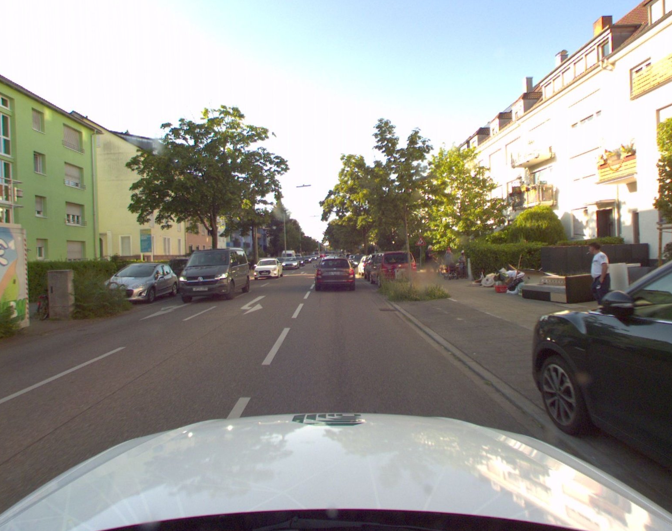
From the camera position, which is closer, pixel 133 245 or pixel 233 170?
pixel 233 170

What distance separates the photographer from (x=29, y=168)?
82.5 ft

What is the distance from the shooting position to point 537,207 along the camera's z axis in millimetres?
25385

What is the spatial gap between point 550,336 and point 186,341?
596 cm

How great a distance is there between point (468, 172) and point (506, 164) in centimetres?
604

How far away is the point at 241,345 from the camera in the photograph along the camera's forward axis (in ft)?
23.4

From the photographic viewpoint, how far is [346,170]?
36.4m

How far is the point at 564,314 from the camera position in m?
3.61

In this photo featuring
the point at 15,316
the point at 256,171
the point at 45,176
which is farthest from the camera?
the point at 45,176

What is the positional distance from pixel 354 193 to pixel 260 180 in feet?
34.7

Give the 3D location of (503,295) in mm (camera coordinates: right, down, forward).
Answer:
(5255, 930, 13465)

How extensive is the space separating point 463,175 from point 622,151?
11.1m

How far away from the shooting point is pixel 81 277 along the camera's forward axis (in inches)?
465

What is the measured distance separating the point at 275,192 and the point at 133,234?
21733mm

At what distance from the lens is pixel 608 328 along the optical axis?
3056 mm

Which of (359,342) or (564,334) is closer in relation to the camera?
(564,334)

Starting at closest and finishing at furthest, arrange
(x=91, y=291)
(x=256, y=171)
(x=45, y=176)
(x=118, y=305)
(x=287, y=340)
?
(x=287, y=340)
(x=91, y=291)
(x=118, y=305)
(x=256, y=171)
(x=45, y=176)

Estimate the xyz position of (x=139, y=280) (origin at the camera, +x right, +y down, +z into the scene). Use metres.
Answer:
(-7.40, 0.55, 15.49)

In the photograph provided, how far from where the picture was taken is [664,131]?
12.5 meters

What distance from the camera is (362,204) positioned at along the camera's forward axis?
104ft

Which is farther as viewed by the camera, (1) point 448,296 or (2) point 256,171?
(2) point 256,171

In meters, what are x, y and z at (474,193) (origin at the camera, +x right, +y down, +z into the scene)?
(10.02, -5.16, 30.75)

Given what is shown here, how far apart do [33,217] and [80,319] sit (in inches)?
733
